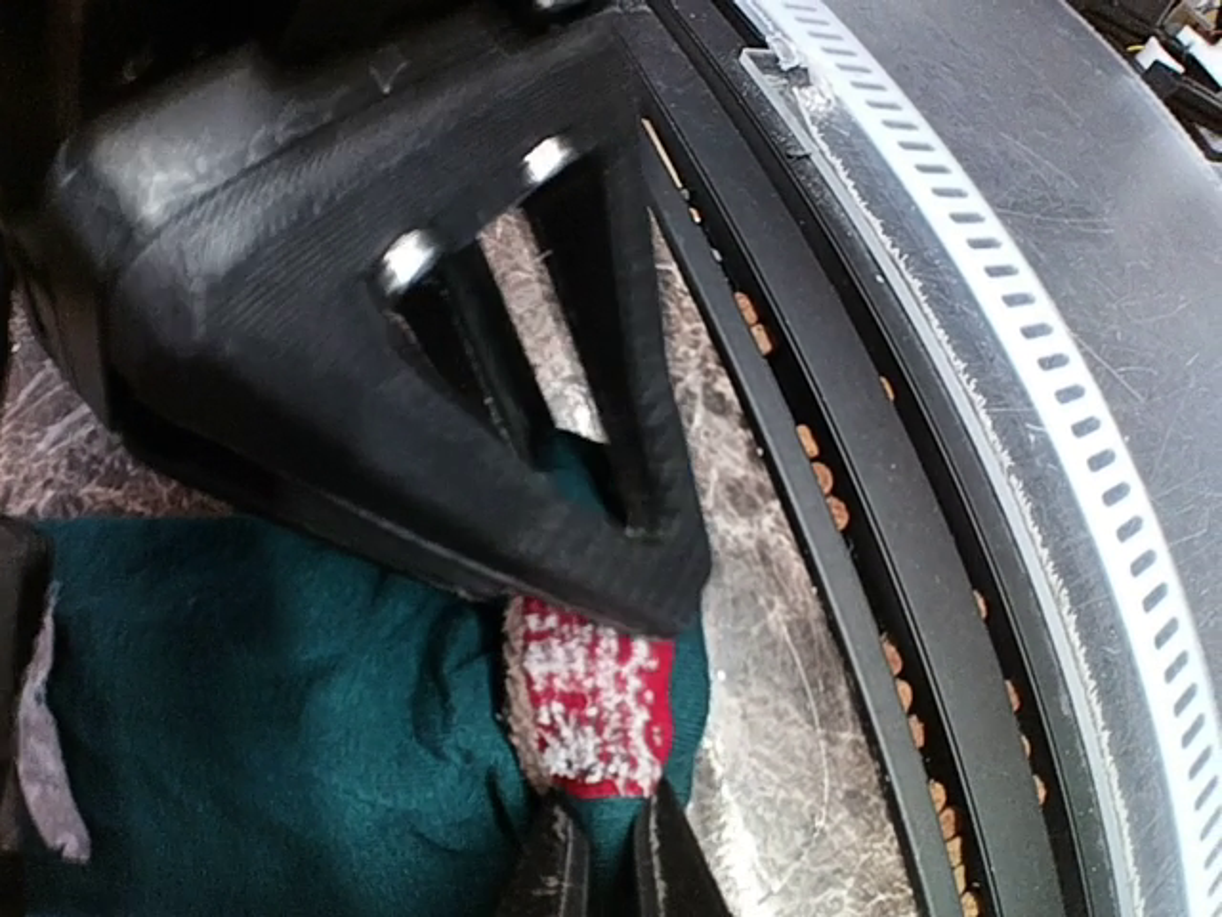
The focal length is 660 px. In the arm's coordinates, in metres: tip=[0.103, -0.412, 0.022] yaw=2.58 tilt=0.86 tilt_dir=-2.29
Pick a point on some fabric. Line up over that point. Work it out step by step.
Fabric: pixel (277, 707)
Where the gripper would land: (598, 798)
Gap right in the image ≈ -0.054 m
Gap up in the image ≈ 0.012 m
Image right, in the arm's axes = (cos(yaw), sin(yaw)) = (cos(2.58), sin(2.58)) = (-0.846, 0.533)
Image up, in the arm's axes = (-sin(yaw), cos(yaw)) = (-0.533, -0.846)
Move = gap right * image right + gap up * image up = -0.054 * (-0.846, 0.533) + 0.012 * (-0.533, -0.846) = (0.039, -0.039) m
Goal = tip + move = (0.103, -0.412) + (0.039, -0.039) = (0.142, -0.451) m
Distance to move = sqrt(0.039^2 + (-0.039)^2) = 0.055 m
Lined up before moving (within 0.02 m)? 0.055 >= 0.02, so no
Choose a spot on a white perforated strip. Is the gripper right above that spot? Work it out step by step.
White perforated strip: pixel (804, 29)
Where the gripper would land: (598, 798)
Gap right in the image ≈ 0.085 m
Gap up in the image ≈ 0.251 m
Image right, in the arm's axes = (cos(yaw), sin(yaw)) = (cos(2.58), sin(2.58)) = (-0.846, 0.533)
Image up, in the arm's axes = (-sin(yaw), cos(yaw)) = (-0.533, -0.846)
Move = gap right * image right + gap up * image up = 0.085 * (-0.846, 0.533) + 0.251 * (-0.533, -0.846) = (-0.206, -0.167) m
Goal = tip + move = (0.103, -0.412) + (-0.206, -0.167) = (-0.103, -0.579) m
Distance to move = sqrt((-0.206)^2 + (-0.167)^2) = 0.265 m
Lined up (within 0.02 m)? 0.265 >= 0.02, so no
